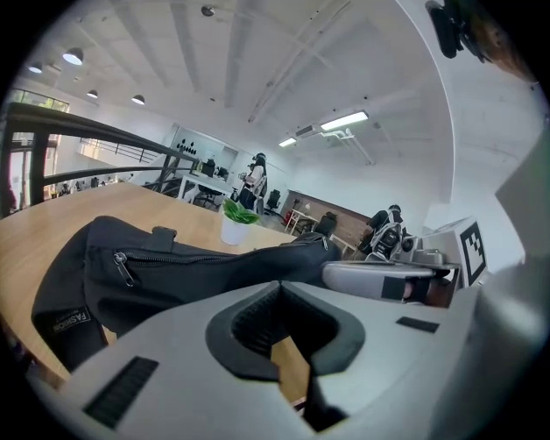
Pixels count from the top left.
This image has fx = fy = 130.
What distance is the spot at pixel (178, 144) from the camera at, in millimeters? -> 4754 mm.
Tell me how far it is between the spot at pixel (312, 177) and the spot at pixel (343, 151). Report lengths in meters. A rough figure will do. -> 1.44 m.
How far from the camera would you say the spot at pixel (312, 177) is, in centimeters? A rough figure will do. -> 460 cm.
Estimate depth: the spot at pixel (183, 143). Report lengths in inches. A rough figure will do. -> 190 in.
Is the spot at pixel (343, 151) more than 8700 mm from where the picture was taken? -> Nope.
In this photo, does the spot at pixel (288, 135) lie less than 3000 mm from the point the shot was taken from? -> Nope.
